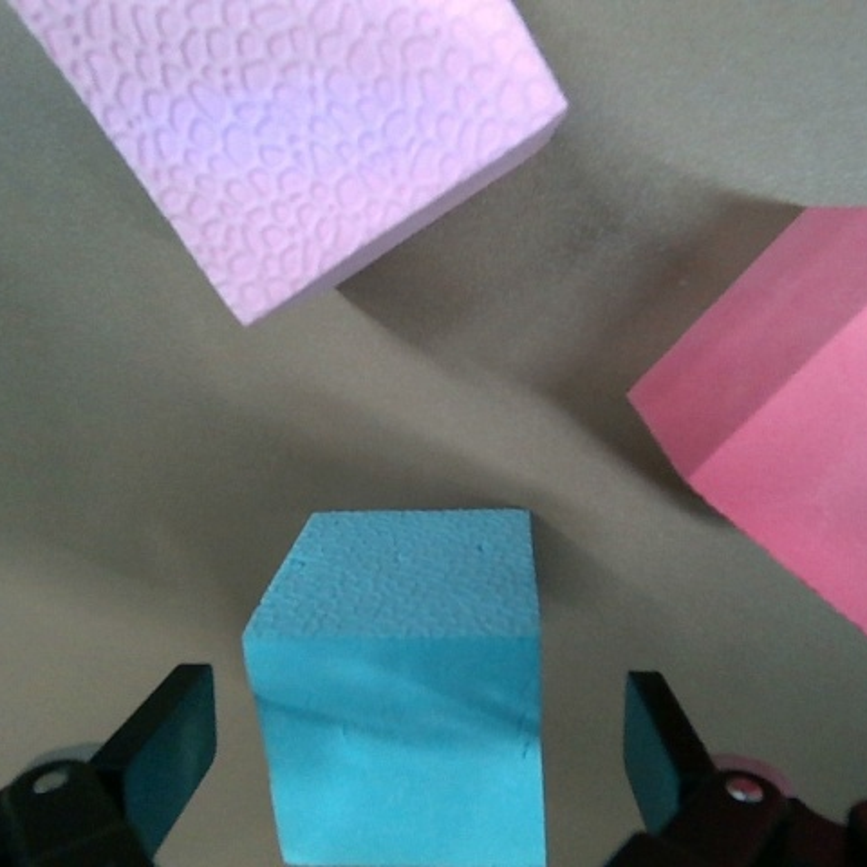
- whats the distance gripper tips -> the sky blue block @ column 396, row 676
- The gap is 34 millimetres.
